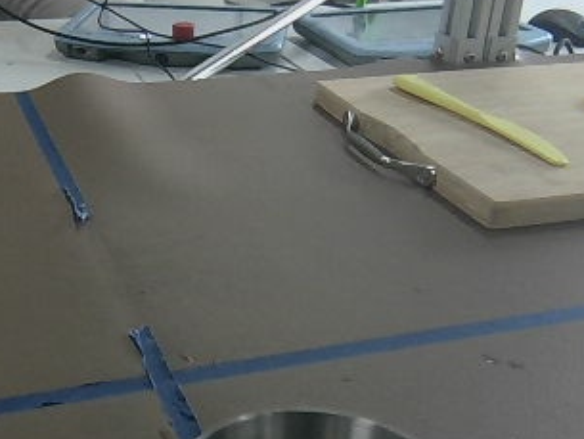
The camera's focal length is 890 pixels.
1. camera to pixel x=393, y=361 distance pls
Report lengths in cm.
38.3 centimetres
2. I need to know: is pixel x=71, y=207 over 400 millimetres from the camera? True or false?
true
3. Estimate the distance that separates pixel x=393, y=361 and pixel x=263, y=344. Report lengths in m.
0.055 metres
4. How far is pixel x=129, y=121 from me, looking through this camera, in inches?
25.0 inches
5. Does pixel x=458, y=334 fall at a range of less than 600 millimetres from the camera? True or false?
true
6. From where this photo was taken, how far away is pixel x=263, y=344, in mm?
386 millimetres
